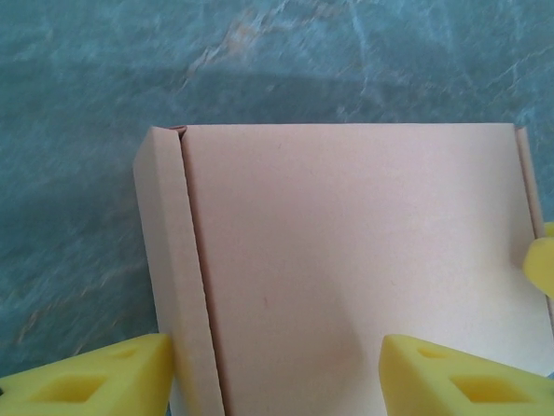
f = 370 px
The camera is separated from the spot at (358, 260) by 0.104 m.
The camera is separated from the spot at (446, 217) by 0.126 m.
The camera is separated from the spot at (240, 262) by 0.087 m.
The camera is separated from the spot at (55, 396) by 0.068 m.
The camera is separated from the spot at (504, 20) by 0.237 m.
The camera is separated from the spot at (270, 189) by 0.094 m.
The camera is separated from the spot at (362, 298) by 0.103 m.
